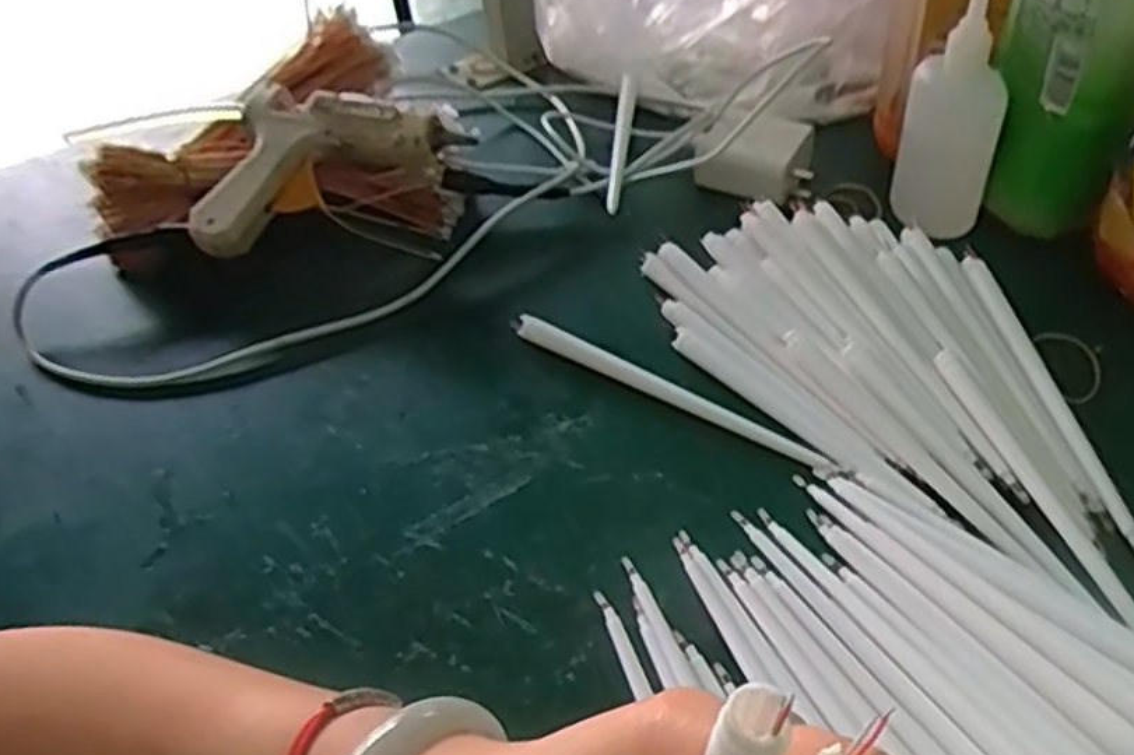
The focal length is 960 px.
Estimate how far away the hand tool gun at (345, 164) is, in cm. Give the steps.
Endpoints: (198, 200), (460, 212)
Real span: about 14.7 cm
Span in pixels = sqrt((460 - 198)^2 + (212 - 200)^2) = 262 px
Depth = focal length * real span / span in pixels = 960 * 14.7 / 262 = 53.9 cm
